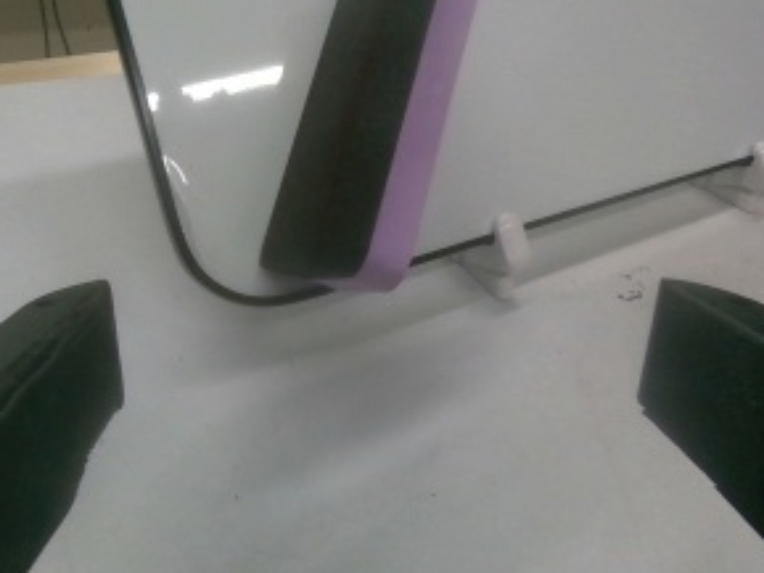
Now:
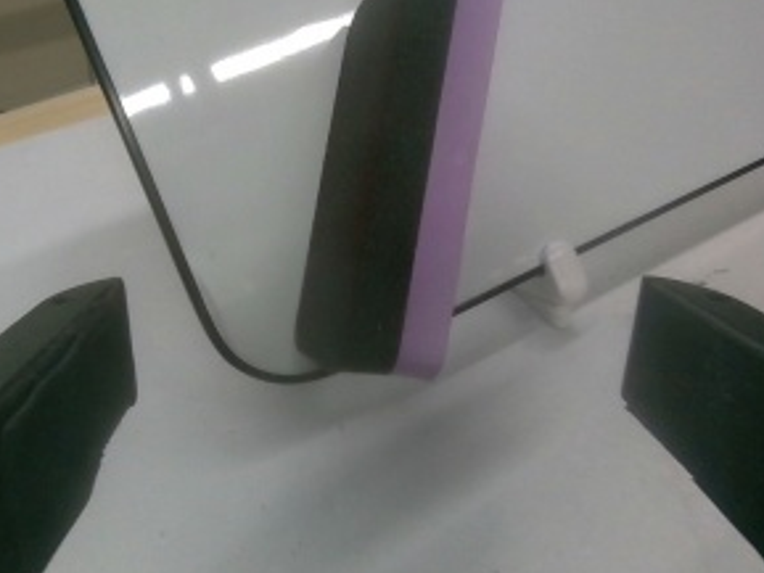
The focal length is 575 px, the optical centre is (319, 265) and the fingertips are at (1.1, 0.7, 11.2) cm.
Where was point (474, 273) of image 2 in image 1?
[431, 229]
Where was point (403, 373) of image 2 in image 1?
[366, 278]
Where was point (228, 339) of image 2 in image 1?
[195, 251]
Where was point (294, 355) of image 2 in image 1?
[258, 276]
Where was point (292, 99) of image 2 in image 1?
[282, 46]
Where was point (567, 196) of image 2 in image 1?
[519, 175]
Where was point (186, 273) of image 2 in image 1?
[163, 184]
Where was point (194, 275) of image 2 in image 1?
[170, 184]
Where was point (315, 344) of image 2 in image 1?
[283, 255]
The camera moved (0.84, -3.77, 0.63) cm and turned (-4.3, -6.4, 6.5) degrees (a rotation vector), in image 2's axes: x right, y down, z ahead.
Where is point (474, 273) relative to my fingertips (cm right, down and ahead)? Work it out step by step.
In image 1: (431, 229)
Lens distortion: small
Without the rotation = (431, 229) rotated by (4.3, 6.4, -6.5) degrees = (493, 167)
Shift in y = 167 - 273 = -106 px
Pixels from centre = 167 - 265 = -98 px
Depth = (focal length * move down - pixels from centre * move ahead) / shift = (575 * (-3.77) - (-98) * 0.63) / (-106) = (-2167.75 - (-61.74)) / (-106) = -2106.01 / (-106) = 19.9 cm
Right of the camera = (x - centre x) * depth / focal length = (474 - 319) * 19.9 / 575 = 5.4 cm
Down from the camera = (y - centre y) * depth / focal length = (273 - 265) * 19.9 / 575 = 0.3 cm
From the fingertips = (right, down, depth) - fingertips = (5.4, 0.3, 19.9) - (1.1, 0.7, 11.2) = (4.3, -0.4, 8.7) cm
Is that point where the fingertips would close? no
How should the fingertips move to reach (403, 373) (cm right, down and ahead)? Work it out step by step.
In image 1: (366, 278)
Lens distortion: small
Without the rotation = (366, 278) rotated by (4.3, 6.4, -6.5) degrees = (430, 226)
Shift in y = 226 - 373 = -147 px
Pixels from centre = 226 - 265 = -39 px
Depth = (focal length * move down - pixels from centre * move ahead) / shift = (575 * (-3.77) - (-39) * 0.63) / (-147) = (-2167.75 - (-24.57)) / (-147) = -2143.18 / (-147) = 14.6 cm
Right of the camera = (x - centre x) * depth / focal length = (403 - 319) * 14.6 / 575 = 2.1 cm
Down from the camera = (y - centre y) * depth / focal length = (373 - 265) * 14.6 / 575 = 2.7 cm
From the fingertips = (right, down, depth) - fingertips = (2.1, 2.7, 14.6) - (1.1, 0.7, 11.2) = (1.0, 2.0, 3.4) cm
Is that point where the fingertips would close? no
